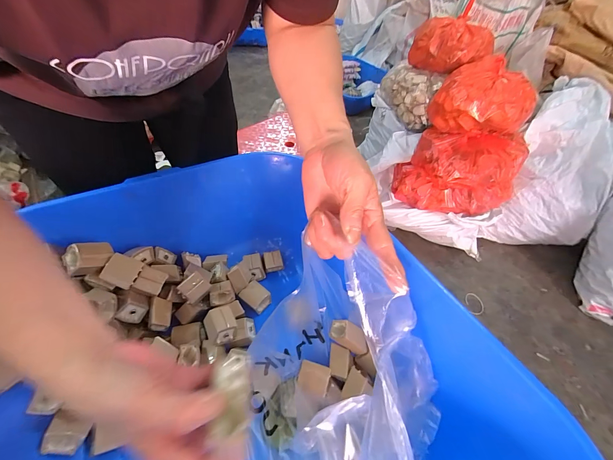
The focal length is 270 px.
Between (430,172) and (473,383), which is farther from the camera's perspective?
(430,172)

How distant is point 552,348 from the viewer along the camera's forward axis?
939mm

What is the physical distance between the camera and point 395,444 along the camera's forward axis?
0.662 ft

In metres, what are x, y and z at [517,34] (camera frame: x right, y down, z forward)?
(0.909, -0.845, 1.155)

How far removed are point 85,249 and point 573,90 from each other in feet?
5.050

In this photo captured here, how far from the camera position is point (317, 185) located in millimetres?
259

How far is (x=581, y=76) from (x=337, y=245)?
152.3cm

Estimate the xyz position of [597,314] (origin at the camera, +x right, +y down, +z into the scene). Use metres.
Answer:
(1.085, 0.317, 0.999)

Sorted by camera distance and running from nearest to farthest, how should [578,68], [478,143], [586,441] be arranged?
[586,441]
[478,143]
[578,68]

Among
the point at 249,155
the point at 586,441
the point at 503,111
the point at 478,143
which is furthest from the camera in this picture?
the point at 478,143

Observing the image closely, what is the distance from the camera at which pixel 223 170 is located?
463 mm

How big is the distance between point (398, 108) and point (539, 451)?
3.952 ft

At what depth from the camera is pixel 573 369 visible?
89.2cm

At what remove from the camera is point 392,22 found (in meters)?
1.944

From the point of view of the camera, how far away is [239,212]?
50.8 centimetres

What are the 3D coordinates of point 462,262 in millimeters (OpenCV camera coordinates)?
(656, 137, 1122)

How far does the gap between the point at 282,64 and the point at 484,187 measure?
0.999m

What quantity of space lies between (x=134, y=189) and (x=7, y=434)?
0.306 m

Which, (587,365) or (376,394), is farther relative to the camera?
(587,365)

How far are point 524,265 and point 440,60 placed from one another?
0.894m

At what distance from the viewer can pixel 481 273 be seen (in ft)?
3.582

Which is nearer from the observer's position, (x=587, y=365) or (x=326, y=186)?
(x=326, y=186)

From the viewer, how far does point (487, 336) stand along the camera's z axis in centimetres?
27.3
